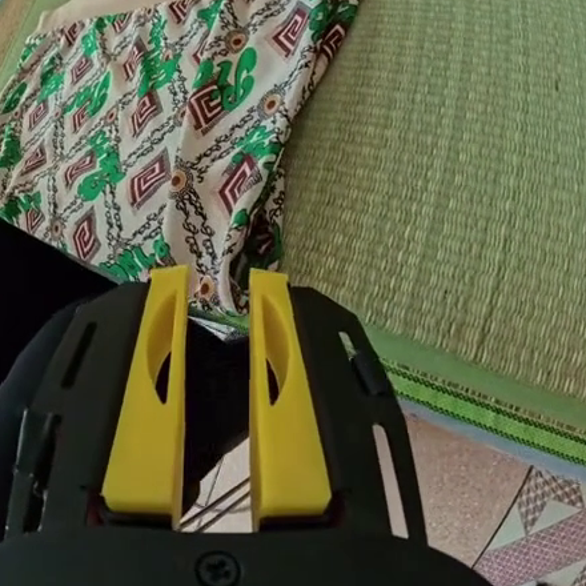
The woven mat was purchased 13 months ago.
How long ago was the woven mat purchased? The woven mat was purchased 13 months ago.
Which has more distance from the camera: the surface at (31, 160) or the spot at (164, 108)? The surface at (31, 160).
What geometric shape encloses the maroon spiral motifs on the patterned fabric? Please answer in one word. Diamond
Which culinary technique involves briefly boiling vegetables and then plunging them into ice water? Blanching
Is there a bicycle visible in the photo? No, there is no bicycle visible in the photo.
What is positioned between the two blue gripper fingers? The gripper fingers are yellow, not blue.
